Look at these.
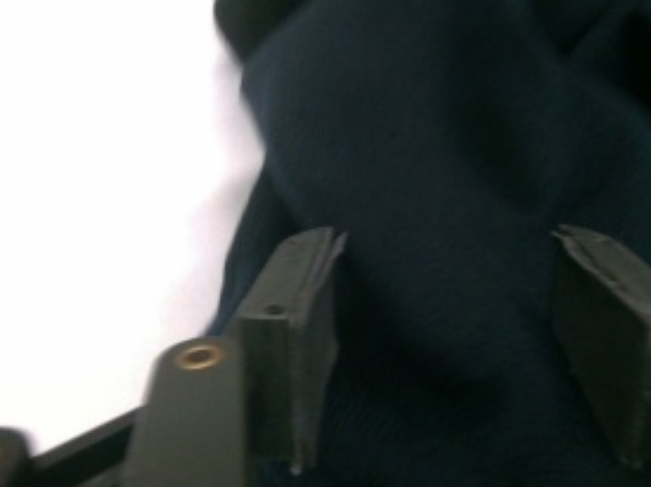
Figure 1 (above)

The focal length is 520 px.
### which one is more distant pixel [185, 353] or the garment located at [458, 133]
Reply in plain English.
Looking at pixel [185, 353] and the garment located at [458, 133], the one further back is the garment located at [458, 133].

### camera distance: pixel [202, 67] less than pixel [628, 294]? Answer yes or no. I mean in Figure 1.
No

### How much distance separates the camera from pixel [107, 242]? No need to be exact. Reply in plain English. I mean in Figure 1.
In camera coordinates, pixel [107, 242] has a depth of 0.16 m.

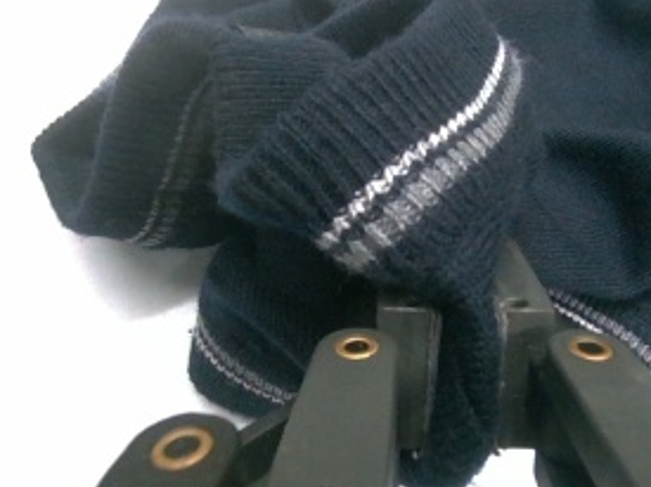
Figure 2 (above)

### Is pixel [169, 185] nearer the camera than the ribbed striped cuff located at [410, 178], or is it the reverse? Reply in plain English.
Measured from the camera, the closer of pixel [169, 185] and the ribbed striped cuff located at [410, 178] is the ribbed striped cuff located at [410, 178].

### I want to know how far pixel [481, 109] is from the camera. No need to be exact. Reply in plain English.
From the lens, pixel [481, 109] is about 0.09 m away.

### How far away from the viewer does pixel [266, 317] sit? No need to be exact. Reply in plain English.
Pixel [266, 317] is at a depth of 0.11 m.

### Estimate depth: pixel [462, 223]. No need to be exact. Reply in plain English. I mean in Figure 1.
The camera is separated from pixel [462, 223] by 0.11 m.

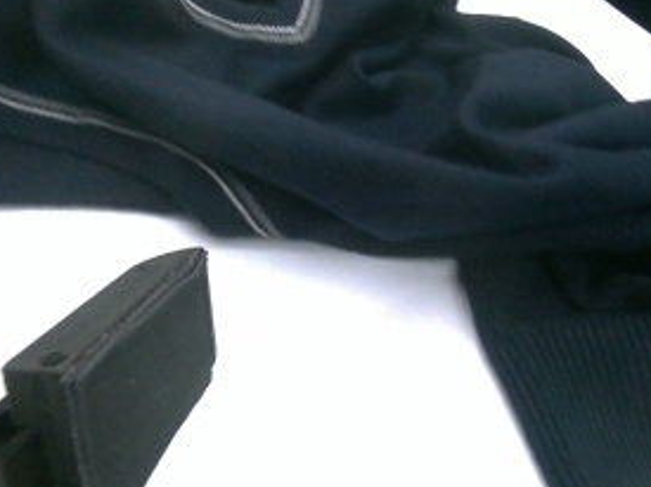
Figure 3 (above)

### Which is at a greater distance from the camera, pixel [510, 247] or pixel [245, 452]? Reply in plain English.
Of pixel [510, 247] and pixel [245, 452], the camera is farther from pixel [510, 247].

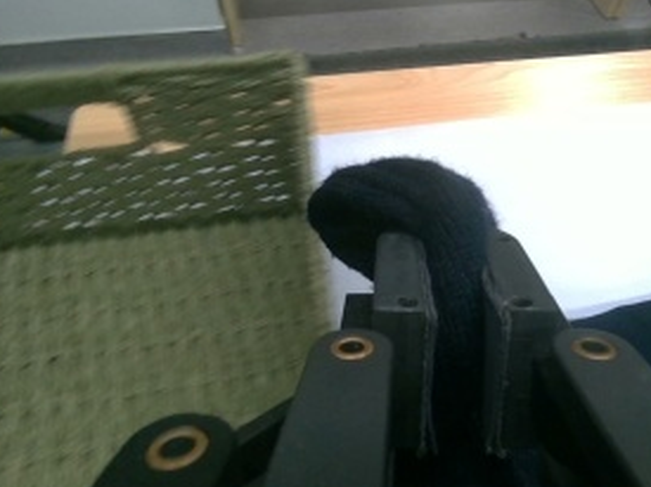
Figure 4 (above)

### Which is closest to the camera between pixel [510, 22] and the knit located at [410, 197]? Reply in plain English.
Pixel [510, 22] and the knit located at [410, 197] differ in depth, and the closer of them is the knit located at [410, 197].

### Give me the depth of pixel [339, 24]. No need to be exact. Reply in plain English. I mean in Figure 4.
In camera coordinates, pixel [339, 24] has a depth of 1.52 m.

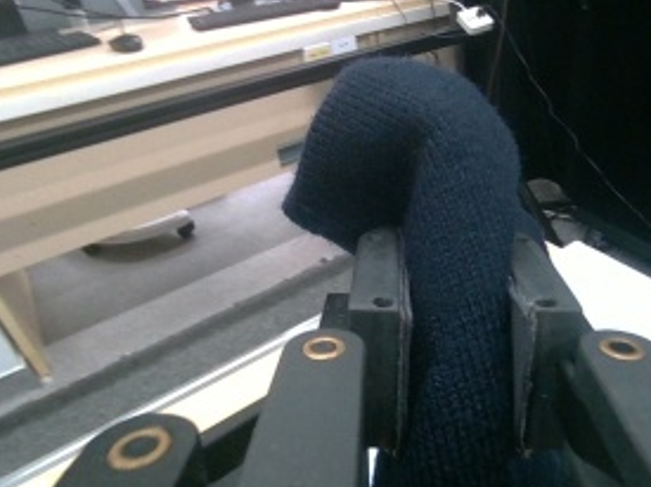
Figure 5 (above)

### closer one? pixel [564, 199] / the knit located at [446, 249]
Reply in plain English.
Of the knit located at [446, 249] and pixel [564, 199], the one nearer the lens is the knit located at [446, 249].

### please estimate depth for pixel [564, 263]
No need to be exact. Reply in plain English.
The scene depth at pixel [564, 263] is 0.60 m.

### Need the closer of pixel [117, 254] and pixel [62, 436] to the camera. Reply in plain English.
Of pixel [117, 254] and pixel [62, 436], the shallower in depth is pixel [62, 436].

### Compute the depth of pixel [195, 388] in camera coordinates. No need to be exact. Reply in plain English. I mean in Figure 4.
Pixel [195, 388] is at a depth of 0.28 m.

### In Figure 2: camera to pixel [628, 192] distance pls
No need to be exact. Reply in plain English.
In camera coordinates, pixel [628, 192] has a depth of 0.15 m.

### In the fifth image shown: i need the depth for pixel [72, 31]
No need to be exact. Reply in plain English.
Pixel [72, 31] appears at a camera distance of 1.51 m.

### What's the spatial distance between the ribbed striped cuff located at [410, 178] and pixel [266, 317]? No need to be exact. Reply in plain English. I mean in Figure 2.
Straight-line distance, the ribbed striped cuff located at [410, 178] to pixel [266, 317]: 0.05 m.

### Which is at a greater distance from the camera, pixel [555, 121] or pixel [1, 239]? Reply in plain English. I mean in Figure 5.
Seen from the camera, of pixel [555, 121] and pixel [1, 239] the further one is pixel [555, 121].

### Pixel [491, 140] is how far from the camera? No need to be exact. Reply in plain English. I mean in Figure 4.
Looking through the camera, pixel [491, 140] is about 0.39 m away.

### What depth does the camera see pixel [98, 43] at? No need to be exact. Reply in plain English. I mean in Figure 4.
Pixel [98, 43] appears at a camera distance of 1.39 m.

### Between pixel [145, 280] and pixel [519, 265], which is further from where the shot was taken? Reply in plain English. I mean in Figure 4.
Depth comparison of pixel [519, 265] and pixel [145, 280]: the farther is pixel [145, 280].

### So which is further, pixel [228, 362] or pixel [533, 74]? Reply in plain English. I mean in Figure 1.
Comparing pixel [533, 74] and pixel [228, 362], the more distant object is pixel [533, 74].

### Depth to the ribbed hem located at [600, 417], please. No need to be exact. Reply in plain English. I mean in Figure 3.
From the lens, the ribbed hem located at [600, 417] is about 0.18 m away.

